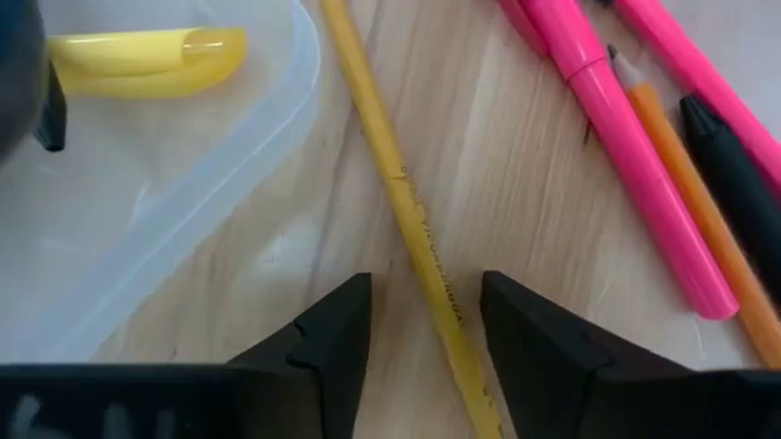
Input: Vertically, in the tool's frame, how far is it from the tool tip's line to the yellow pencil at (410, 215)? In centimeters, please.
Output: A correction of 2.6 cm up.
Input: Give me the side offset to the orange pencil at (758, 311), measured from the fingertips. In centimeters, please.
Output: 7.0 cm to the right to line up with the orange pencil at (758, 311).
